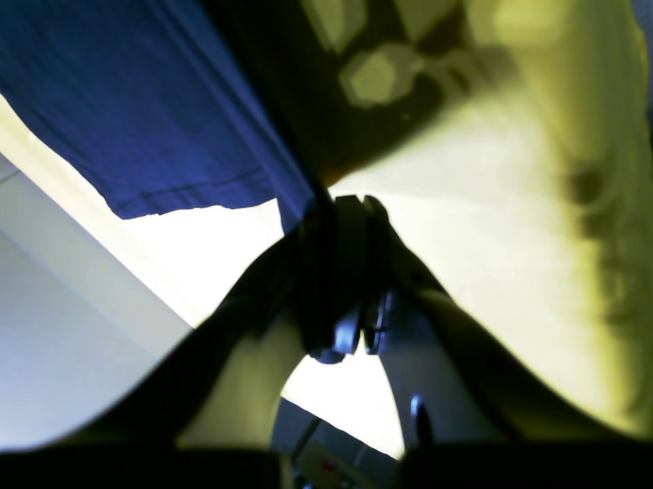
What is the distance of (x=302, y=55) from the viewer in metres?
0.144

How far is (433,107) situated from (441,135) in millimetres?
11

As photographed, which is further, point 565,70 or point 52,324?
point 52,324

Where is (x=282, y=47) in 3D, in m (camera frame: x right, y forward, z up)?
(-0.017, 0.144, 0.076)

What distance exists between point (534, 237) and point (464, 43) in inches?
3.21

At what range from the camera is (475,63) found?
0.114m

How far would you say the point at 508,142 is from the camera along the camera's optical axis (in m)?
0.126

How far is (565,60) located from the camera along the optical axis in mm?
104

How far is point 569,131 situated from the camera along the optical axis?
116mm

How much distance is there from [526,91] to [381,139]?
0.185 ft

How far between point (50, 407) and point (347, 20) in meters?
0.831

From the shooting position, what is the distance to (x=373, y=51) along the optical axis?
12.9cm

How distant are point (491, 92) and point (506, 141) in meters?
0.018

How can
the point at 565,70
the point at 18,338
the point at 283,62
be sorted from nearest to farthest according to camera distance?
the point at 565,70
the point at 283,62
the point at 18,338

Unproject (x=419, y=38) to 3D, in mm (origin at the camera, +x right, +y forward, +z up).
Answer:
(30, 118, 66)

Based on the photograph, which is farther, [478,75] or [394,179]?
[394,179]

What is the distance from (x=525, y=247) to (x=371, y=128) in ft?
0.271

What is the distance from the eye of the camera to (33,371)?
66.1 centimetres

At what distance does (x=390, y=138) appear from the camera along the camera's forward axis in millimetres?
150

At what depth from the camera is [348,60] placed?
0.136 metres

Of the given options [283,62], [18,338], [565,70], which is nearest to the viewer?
[565,70]

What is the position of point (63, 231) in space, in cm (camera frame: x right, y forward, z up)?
(-49.1, 70.5, 2.3)
